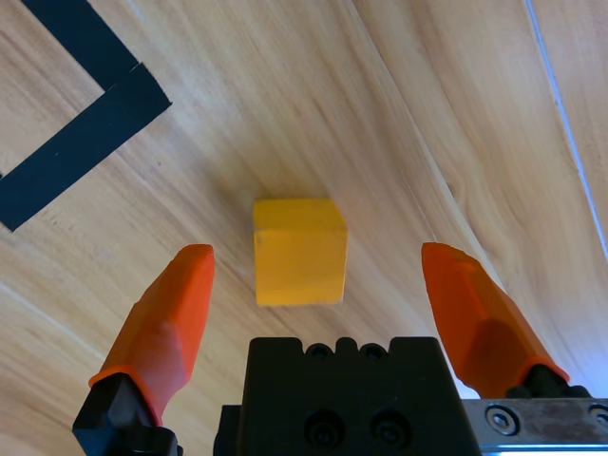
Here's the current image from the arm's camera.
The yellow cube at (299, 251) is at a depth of 158 millimetres.
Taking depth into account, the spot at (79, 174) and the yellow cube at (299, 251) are 109 millimetres apart.
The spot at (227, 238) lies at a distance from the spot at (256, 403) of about 134 millimetres.
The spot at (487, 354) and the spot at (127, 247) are 169 millimetres apart.
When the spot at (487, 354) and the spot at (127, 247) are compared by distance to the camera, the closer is the spot at (487, 354).
